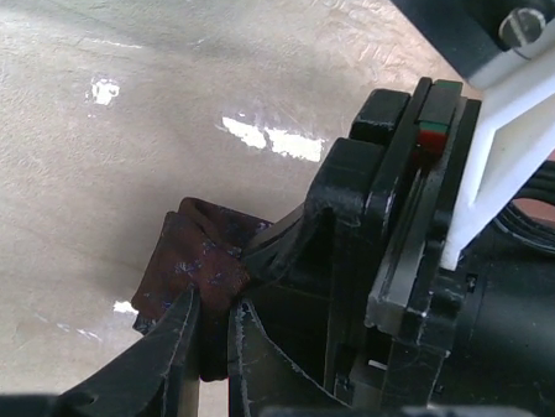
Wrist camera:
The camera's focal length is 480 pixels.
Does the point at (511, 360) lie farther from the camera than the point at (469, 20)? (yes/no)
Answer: yes
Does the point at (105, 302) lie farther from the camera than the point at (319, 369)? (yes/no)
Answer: yes
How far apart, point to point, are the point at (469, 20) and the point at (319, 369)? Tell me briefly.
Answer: Straight line: 10.8 cm.
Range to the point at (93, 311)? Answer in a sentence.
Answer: It's 19.0 cm away.
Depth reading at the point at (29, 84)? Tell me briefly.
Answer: Looks like 17.1 cm.
